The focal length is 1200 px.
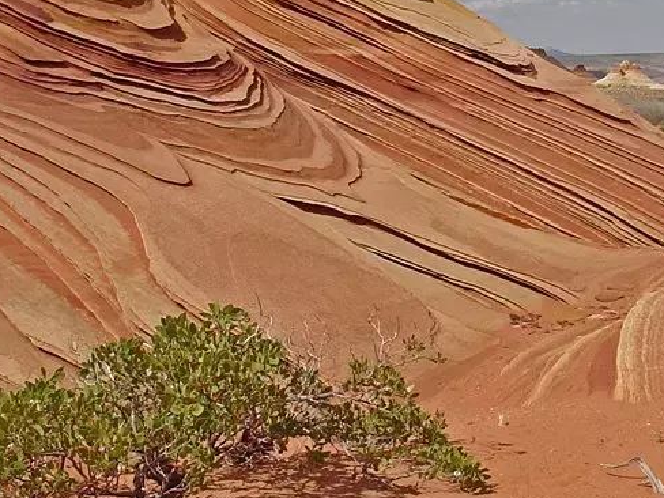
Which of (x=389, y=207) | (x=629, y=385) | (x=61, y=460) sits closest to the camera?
(x=61, y=460)

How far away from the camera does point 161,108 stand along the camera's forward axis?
49.0 ft

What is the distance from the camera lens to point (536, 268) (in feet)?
51.9

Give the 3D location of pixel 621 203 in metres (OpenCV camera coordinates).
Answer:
(4.42, -0.69, 18.18)

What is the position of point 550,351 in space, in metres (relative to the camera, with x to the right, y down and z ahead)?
(2.30, 1.08, 12.64)

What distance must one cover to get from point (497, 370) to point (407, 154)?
6.41 metres

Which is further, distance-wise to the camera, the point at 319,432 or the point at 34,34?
the point at 34,34

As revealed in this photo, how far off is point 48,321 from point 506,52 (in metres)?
10.2

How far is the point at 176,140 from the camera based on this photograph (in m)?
14.7

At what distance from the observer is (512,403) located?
11503mm

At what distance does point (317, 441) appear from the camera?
26.4ft

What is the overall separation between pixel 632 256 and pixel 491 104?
3.60 m

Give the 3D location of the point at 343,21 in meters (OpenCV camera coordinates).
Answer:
(0.19, -3.71, 19.41)

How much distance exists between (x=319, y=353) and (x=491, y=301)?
10.3 ft

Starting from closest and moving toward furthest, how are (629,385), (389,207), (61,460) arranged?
(61,460) < (629,385) < (389,207)

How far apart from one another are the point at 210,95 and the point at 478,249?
4.04 metres

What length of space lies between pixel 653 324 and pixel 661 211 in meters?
7.24

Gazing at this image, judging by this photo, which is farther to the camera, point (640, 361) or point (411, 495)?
point (640, 361)

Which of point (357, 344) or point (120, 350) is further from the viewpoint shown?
point (357, 344)

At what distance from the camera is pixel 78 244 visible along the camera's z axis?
12.9 metres

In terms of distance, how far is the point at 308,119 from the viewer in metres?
17.3

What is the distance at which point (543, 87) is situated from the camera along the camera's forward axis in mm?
19219

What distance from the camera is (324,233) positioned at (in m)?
14.4
